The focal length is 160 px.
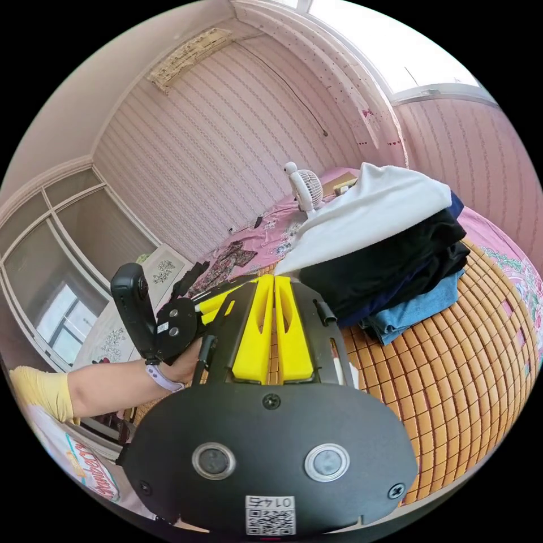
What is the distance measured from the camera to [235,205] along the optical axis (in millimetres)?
1550

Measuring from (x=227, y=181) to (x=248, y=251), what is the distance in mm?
958

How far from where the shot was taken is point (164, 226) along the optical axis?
5.446 ft

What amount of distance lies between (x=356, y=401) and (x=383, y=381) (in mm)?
248

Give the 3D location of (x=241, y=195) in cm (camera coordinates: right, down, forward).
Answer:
(-31.5, -83.6, 148.7)

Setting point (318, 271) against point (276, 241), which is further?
point (276, 241)

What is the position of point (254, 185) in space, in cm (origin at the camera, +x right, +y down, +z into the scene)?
(-17.7, -90.9, 142.7)

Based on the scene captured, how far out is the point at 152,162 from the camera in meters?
1.163

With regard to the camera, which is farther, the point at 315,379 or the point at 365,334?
the point at 365,334

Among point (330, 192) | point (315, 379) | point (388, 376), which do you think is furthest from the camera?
point (330, 192)

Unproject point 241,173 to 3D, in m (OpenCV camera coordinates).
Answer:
(-0.301, -1.008, 1.349)

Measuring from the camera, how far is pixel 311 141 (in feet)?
3.691

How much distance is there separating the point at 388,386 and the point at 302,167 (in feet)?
5.391

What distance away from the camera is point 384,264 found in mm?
168

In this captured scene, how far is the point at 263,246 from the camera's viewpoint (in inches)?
35.46

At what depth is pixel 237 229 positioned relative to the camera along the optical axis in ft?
5.631

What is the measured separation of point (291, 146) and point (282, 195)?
19.66 inches

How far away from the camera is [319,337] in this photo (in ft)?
0.230

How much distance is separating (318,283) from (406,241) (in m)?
0.131

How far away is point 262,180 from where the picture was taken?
4.562 ft

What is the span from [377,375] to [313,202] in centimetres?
75.7

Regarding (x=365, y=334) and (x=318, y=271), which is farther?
(x=365, y=334)

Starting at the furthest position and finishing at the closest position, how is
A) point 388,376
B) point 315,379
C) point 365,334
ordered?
point 365,334 → point 388,376 → point 315,379
